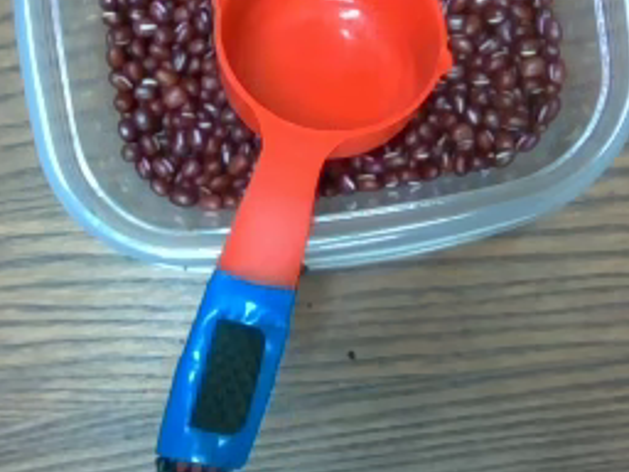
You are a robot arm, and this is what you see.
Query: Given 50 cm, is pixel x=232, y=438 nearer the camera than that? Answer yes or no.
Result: yes
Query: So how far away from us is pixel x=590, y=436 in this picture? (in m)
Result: Close to 0.281 m.
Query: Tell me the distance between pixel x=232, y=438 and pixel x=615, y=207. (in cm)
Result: I'd say 16.0 cm.
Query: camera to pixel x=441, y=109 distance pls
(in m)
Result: The depth is 0.241 m.
